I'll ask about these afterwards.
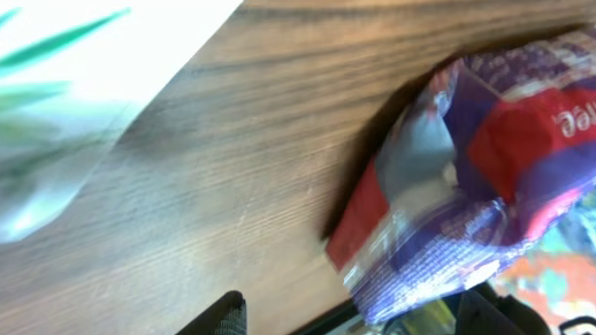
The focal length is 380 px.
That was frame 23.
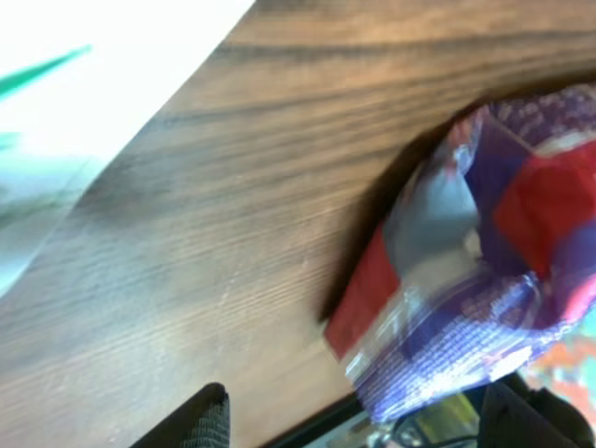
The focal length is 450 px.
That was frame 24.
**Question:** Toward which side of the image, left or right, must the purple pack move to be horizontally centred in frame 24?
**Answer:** left

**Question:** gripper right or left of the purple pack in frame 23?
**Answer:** left

